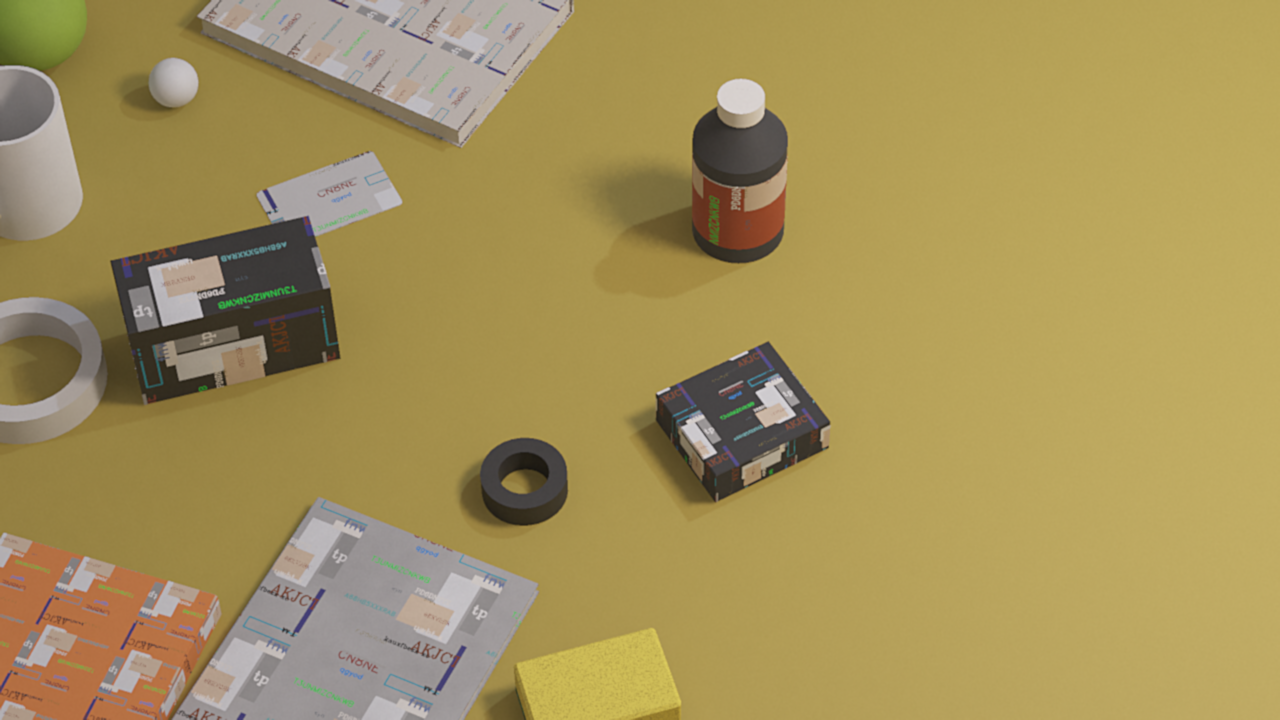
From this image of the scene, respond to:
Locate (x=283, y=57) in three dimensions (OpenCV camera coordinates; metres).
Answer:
(-0.250, -0.212, 2.098)

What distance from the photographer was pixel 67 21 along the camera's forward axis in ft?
6.782

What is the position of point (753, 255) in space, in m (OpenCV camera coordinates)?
(0.075, -0.069, 1.989)

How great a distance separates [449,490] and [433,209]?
23.3cm

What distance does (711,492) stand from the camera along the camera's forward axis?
73.71 inches

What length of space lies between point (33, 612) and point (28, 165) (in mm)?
320

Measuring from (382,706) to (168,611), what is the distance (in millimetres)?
145

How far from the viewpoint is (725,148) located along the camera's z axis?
1.919m

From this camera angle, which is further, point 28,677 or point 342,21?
point 342,21

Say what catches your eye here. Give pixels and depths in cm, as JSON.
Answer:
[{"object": "bottle", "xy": [739, 176], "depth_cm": 192.4}, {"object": "card", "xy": [333, 194], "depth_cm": 203.4}]

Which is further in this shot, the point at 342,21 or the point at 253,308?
the point at 342,21

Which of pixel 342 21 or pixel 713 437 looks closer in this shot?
pixel 713 437

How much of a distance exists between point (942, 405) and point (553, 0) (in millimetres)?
431

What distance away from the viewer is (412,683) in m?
1.786

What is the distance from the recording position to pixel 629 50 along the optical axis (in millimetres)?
2114

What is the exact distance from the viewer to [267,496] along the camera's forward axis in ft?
6.174

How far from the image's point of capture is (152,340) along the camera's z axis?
187.9cm

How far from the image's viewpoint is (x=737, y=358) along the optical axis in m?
1.907
